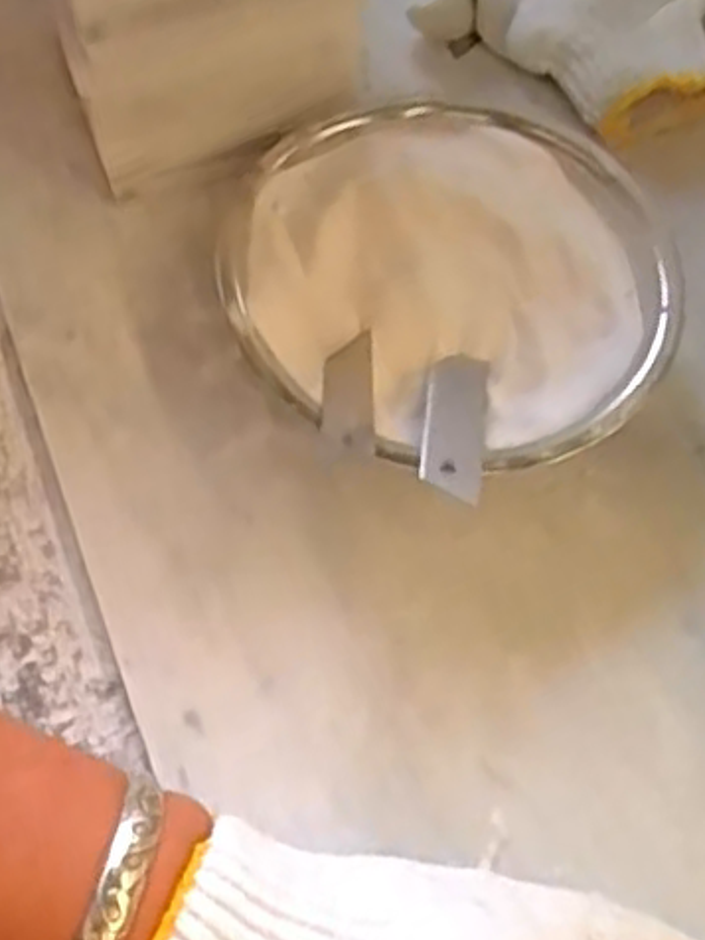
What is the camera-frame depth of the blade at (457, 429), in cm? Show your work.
Opposite edges: (461, 355), (449, 496)
Real size parallel to the image plane ~ 4.4 cm
Size in the image = sqrt((461 - 449)**2 + (496 - 355)**2) = 142 px
Focal length ~ 1140 px
Distance = focal length * real size / size in the image = 1140 * 4.4 / 142 = 35.3 cm
